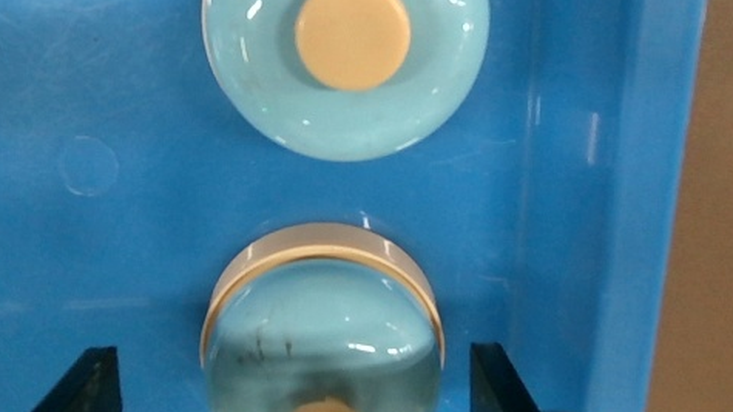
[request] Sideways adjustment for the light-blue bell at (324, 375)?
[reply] 0.8 cm to the right
